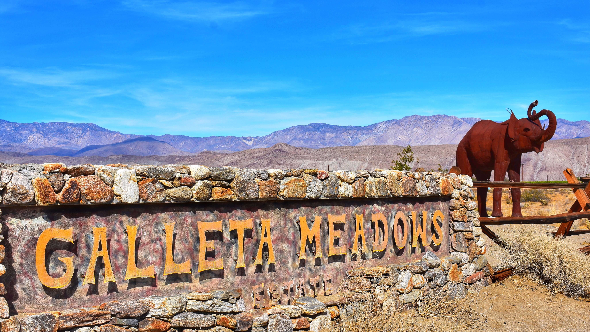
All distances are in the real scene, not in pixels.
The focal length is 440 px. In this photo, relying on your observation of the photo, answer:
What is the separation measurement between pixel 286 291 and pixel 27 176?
3.27m

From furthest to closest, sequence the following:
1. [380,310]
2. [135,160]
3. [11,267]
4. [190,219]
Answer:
[135,160] → [380,310] → [190,219] → [11,267]

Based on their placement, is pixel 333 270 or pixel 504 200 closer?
pixel 333 270

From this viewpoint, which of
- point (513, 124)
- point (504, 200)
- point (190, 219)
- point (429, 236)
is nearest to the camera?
point (190, 219)

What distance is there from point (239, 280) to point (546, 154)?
7785 cm

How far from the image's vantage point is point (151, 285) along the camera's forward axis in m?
4.80

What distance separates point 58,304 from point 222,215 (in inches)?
74.1

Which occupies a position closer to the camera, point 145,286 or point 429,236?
point 145,286

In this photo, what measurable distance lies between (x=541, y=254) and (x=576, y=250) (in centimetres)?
60

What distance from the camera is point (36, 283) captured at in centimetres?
423

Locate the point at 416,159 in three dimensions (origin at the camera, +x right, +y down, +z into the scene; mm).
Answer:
(19200, -999, 69938)

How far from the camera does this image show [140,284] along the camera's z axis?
4.74 metres

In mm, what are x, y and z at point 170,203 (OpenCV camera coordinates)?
(-1371, 411, 4879)

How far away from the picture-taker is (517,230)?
28.2 feet

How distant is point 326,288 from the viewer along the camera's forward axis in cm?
612

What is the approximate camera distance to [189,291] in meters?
5.00

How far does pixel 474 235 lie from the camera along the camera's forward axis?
7.93 m

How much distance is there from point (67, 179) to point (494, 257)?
9.85 metres

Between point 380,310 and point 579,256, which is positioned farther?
point 579,256

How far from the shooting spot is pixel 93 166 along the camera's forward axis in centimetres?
435

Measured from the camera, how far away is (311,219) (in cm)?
600

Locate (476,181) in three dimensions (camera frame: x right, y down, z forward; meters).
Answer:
(3.45, 0.30, 8.41)

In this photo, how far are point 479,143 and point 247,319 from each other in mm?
9427
